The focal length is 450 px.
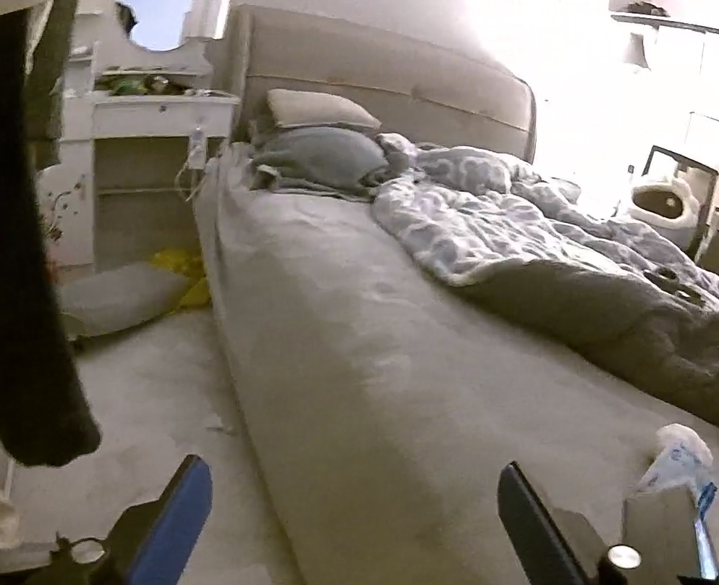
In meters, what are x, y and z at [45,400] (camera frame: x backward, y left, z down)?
(-0.376, 0.334, 0.105)

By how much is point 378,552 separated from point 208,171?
1.32m

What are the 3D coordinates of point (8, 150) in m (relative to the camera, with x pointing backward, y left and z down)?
(-0.292, 0.311, -0.140)

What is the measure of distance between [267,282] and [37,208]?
47.8 cm

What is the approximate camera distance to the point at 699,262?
1.71m

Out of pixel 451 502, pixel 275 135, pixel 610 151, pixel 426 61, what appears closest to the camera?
pixel 451 502

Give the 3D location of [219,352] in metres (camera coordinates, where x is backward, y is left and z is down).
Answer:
(-1.159, 0.381, 0.157)

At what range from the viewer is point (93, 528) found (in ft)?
1.92

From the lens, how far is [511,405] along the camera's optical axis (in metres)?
0.41

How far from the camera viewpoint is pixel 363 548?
38.6 cm

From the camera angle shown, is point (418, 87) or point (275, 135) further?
point (418, 87)

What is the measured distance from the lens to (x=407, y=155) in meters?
1.39

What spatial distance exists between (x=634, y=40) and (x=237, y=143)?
2.50 m

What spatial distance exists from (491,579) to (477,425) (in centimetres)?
14.9

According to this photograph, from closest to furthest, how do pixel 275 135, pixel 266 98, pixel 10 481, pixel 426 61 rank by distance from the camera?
pixel 10 481 < pixel 275 135 < pixel 266 98 < pixel 426 61

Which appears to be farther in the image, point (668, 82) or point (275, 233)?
point (668, 82)

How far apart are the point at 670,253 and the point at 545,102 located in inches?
54.51

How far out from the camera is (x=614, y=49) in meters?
2.22

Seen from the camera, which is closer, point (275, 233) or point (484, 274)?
point (484, 274)

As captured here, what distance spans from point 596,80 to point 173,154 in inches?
97.91

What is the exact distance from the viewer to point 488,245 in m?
0.90

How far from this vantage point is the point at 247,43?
56.21 inches

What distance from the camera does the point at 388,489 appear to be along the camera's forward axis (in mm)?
372
